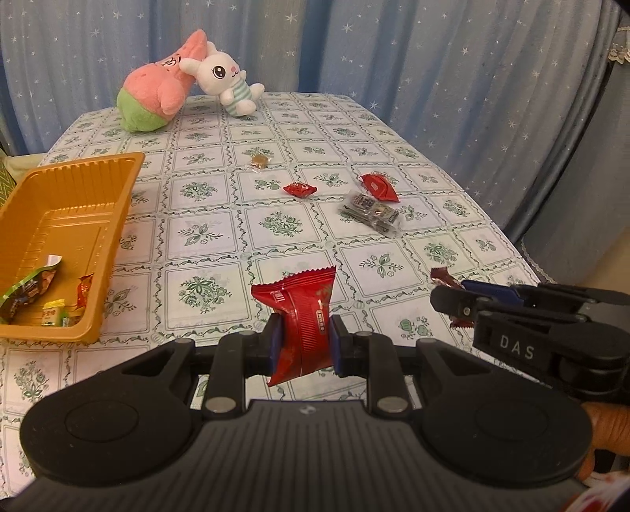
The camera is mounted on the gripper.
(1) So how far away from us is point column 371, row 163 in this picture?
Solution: about 51.6 cm
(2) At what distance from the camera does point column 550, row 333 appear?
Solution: about 9.6 cm
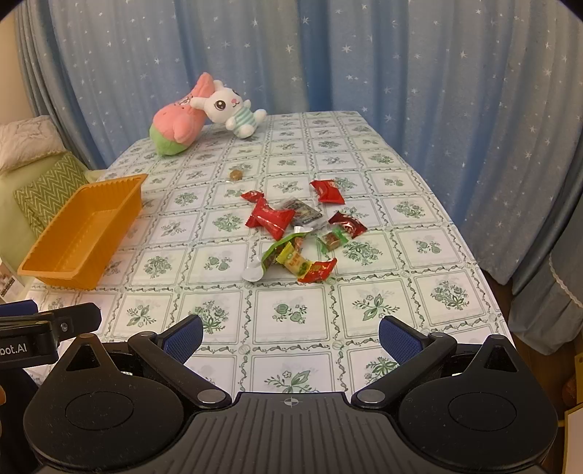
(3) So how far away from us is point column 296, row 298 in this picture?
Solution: about 33.1 cm
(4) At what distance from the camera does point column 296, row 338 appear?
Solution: about 29.3 cm
